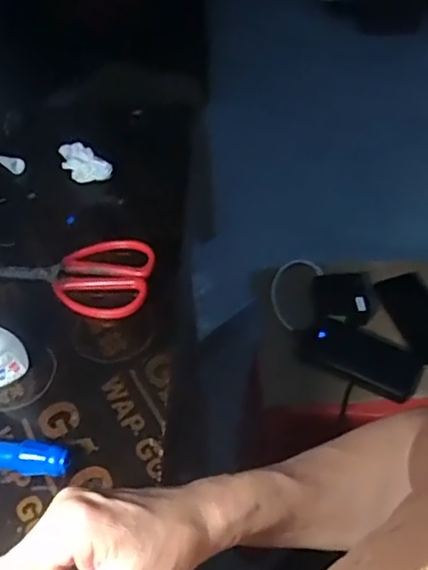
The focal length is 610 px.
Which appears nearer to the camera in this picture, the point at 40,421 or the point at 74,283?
the point at 40,421

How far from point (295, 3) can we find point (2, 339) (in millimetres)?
358

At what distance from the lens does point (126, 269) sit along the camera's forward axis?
0.502 meters

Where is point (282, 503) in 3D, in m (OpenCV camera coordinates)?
(0.040, 0.128, 0.345)

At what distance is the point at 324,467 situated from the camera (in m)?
0.374

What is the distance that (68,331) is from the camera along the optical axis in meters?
0.469

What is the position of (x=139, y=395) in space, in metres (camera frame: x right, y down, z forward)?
(-0.053, 0.080, 0.434)

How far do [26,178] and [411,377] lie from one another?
544 millimetres

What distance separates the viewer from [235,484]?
0.344 meters

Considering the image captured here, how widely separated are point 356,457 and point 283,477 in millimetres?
59

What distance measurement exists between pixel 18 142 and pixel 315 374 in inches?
18.39

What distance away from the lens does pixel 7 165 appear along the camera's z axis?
61.1 centimetres

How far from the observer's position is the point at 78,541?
291mm

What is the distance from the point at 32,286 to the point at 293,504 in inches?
10.89

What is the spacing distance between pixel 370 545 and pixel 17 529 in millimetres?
216

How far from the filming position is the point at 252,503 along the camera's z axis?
0.337 m

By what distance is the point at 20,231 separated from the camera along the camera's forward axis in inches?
21.85

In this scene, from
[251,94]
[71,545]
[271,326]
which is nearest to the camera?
[71,545]

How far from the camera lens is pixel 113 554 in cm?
29.3

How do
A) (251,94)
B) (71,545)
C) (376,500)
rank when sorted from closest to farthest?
(71,545) < (376,500) < (251,94)

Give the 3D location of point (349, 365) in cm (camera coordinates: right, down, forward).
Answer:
(18.5, 11.1, 81.7)

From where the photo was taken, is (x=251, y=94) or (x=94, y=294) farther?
(x=251, y=94)

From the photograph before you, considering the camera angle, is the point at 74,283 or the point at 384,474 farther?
the point at 74,283
